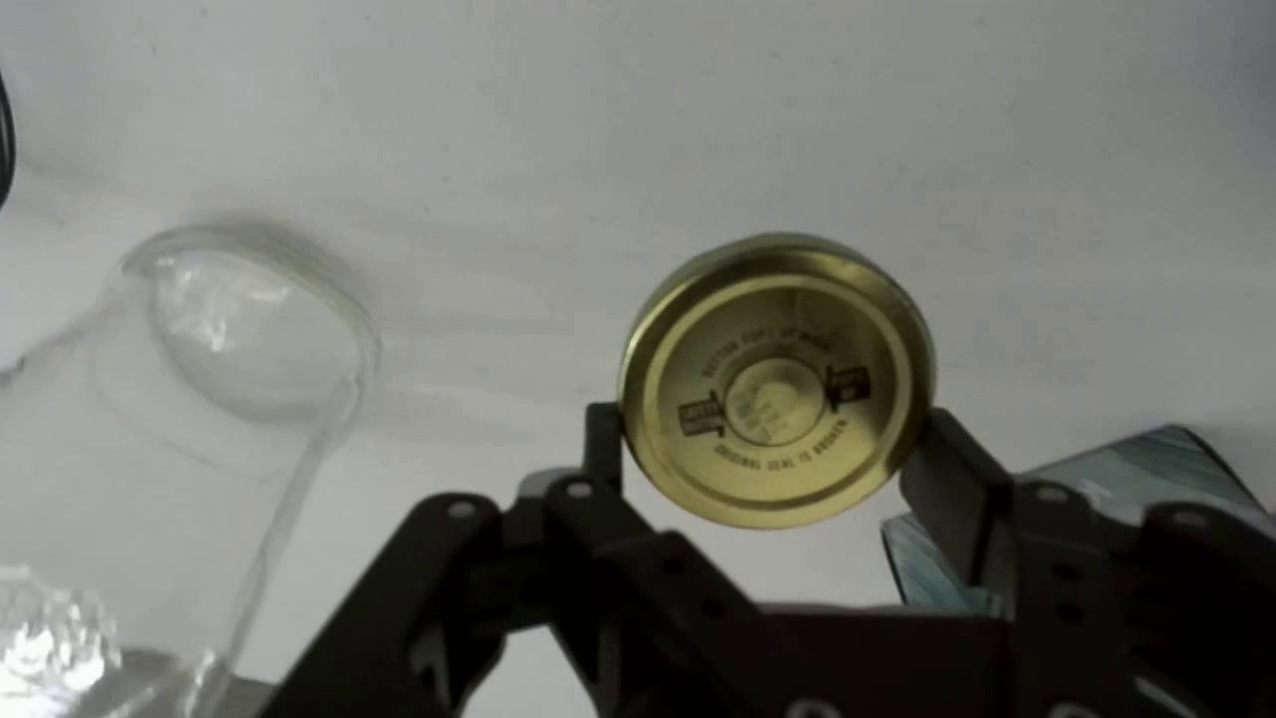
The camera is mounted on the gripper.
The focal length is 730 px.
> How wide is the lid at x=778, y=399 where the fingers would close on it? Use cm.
6.4
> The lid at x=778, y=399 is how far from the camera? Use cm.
14.9
